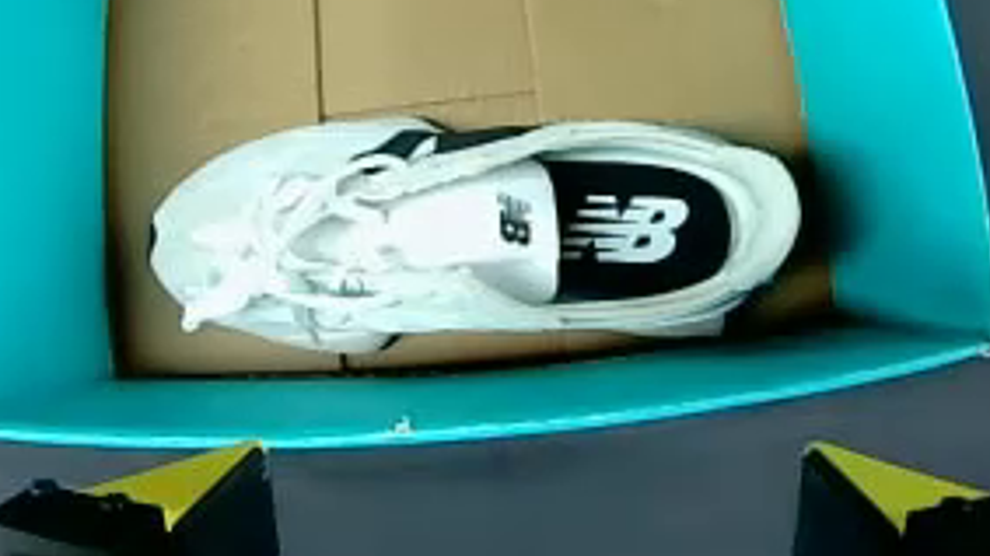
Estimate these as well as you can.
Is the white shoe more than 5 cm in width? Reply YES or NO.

YES

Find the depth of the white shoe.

The camera is 28.8 cm from the white shoe.

